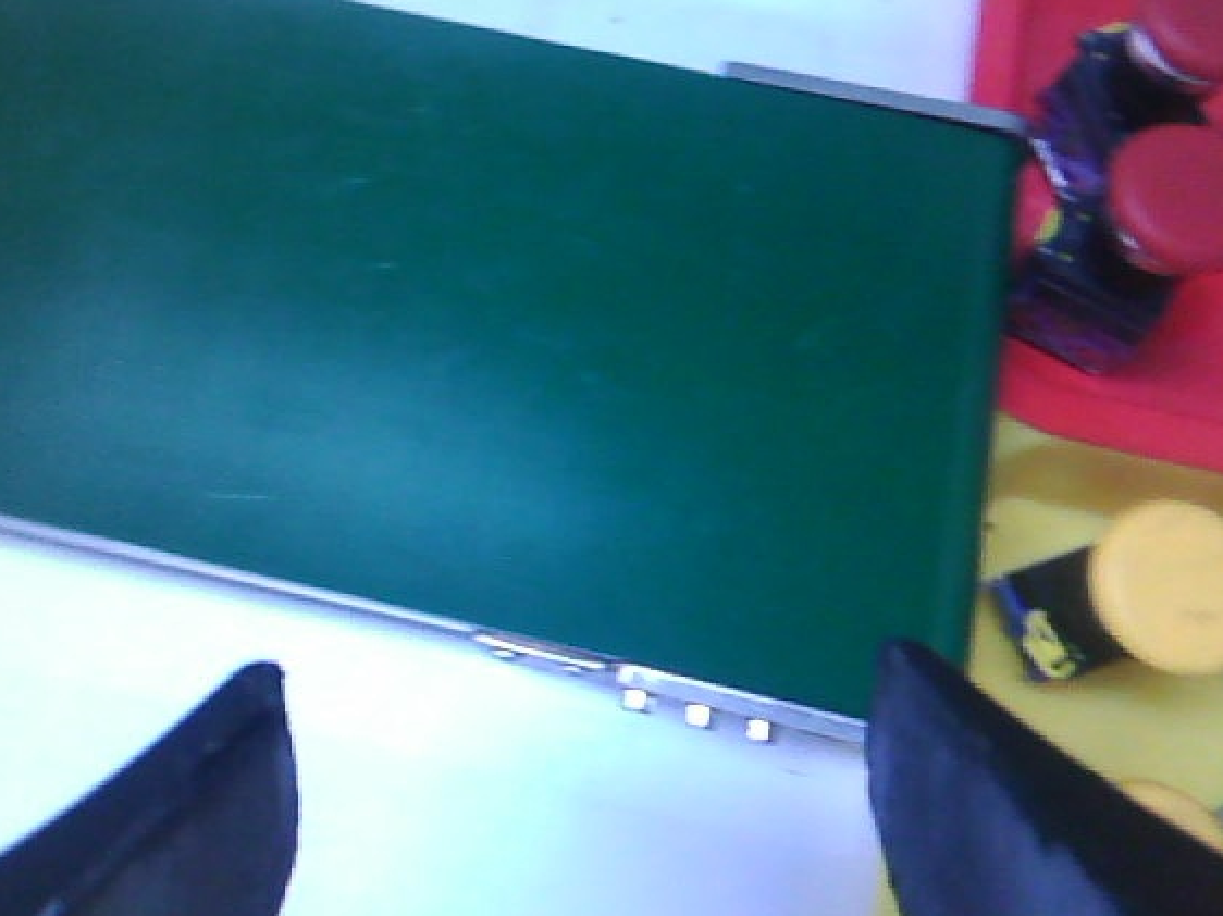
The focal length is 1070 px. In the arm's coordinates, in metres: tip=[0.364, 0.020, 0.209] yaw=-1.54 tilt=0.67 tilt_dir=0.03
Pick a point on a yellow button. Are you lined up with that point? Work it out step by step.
Yellow button: pixel (1178, 586)
Where the gripper would land if lowered straight down: (602, 766)
Gap right in the image ≈ 0.126 m
Gap up in the image ≈ 0.035 m
Image right, in the arm's axes = (cos(yaw), sin(yaw)) = (cos(-1.54), sin(-1.54)) = (0.031, -1.000)
Image up, in the arm's axes = (-sin(yaw), cos(yaw)) = (1.000, 0.031)
Move = gap right * image right + gap up * image up = 0.126 * (0.031, -1.000) + 0.035 * (1.000, 0.031) = (0.039, -0.125) m
Target = tip + move = (0.364, 0.020) + (0.039, -0.125) = (0.403, -0.105) m
Length of the move = sqrt(0.039^2 + (-0.125)^2) = 0.131 m
Lined up (within 0.02 m)? 0.131 >= 0.02, so no
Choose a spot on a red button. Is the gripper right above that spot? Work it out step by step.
Red button: pixel (1187, 194)
Where the gripper would land if lowered straight down: (602, 766)
Gap right in the image ≈ 0.142 m
Gap up in the image ≈ 0.127 m
Image right, in the arm's axes = (cos(yaw), sin(yaw)) = (cos(-1.54), sin(-1.54)) = (0.031, -1.000)
Image up, in the arm's axes = (-sin(yaw), cos(yaw)) = (1.000, 0.031)
Move = gap right * image right + gap up * image up = 0.142 * (0.031, -1.000) + 0.127 * (1.000, 0.031) = (0.131, -0.138) m
Target = tip + move = (0.364, 0.020) + (0.131, -0.138) = (0.495, -0.118) m
Length of the move = sqrt(0.131^2 + (-0.138)^2) = 0.190 m
Lined up (within 0.02 m)? 0.190 >= 0.02, so no
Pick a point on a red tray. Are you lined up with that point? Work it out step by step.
Red tray: pixel (1193, 401)
Where the gripper would land if lowered straight down: (602, 766)
Gap right in the image ≈ 0.177 m
Gap up in the image ≈ 0.102 m
Image right, in the arm's axes = (cos(yaw), sin(yaw)) = (cos(-1.54), sin(-1.54)) = (0.031, -1.000)
Image up, in the arm's axes = (-sin(yaw), cos(yaw)) = (1.000, 0.031)
Move = gap right * image right + gap up * image up = 0.177 * (0.031, -1.000) + 0.102 * (1.000, 0.031) = (0.107, -0.174) m
Target = tip + move = (0.364, 0.020) + (0.107, -0.174) = (0.471, -0.154) m
Length of the move = sqrt(0.107^2 + (-0.174)^2) = 0.204 m
Lined up (within 0.02 m)? 0.204 >= 0.02, so no
